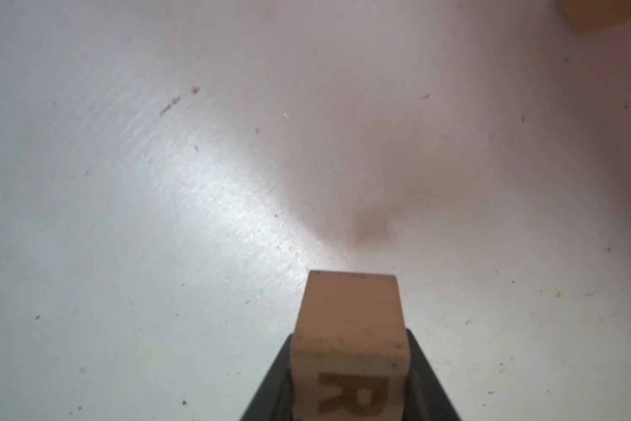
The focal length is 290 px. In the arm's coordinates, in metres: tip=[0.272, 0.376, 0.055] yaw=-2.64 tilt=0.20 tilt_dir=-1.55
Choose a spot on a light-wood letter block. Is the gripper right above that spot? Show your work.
Light-wood letter block: at (349, 325)
Where the gripper would land: (355, 346)
Error right in the picture ≈ -0.003 m
Error up in the picture ≈ 0.020 m
Picture right, in the arm's axes = (cos(yaw), sin(yaw)) = (cos(-2.64), sin(-2.64)) = (-0.877, -0.481)
Picture up, in the arm's axes = (-sin(yaw), cos(yaw)) = (0.481, -0.877)
Move = error right × picture right + error up × picture up = -0.003 × (-0.877, -0.481) + 0.020 × (0.481, -0.877) = (0.012, -0.016) m
Target = tip + move = (0.272, 0.376) + (0.012, -0.016) = (0.284, 0.360) m
Length of the move = √(0.012² + (-0.016)²) = 0.02000 m
Lined up (within 0.02 m)? 0.02000 ≥ 0.02, so no
